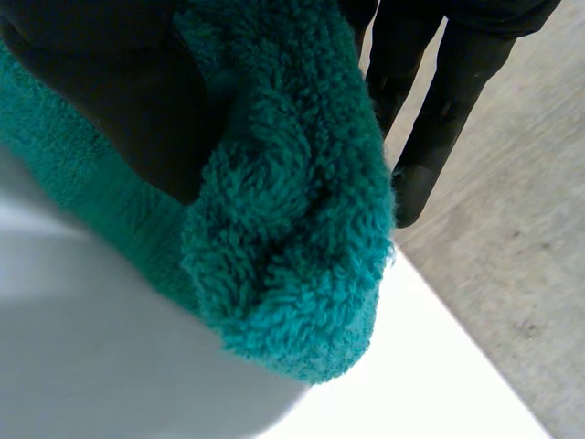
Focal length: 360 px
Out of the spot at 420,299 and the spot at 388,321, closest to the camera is the spot at 388,321.
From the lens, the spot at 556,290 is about 19.7 inches away.
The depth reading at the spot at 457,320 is 21.6 inches.
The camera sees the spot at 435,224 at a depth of 23.6 inches.
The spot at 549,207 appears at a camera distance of 20.4 inches.
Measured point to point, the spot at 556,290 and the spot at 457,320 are 5.4 inches apart.
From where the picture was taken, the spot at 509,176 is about 21.7 inches away.
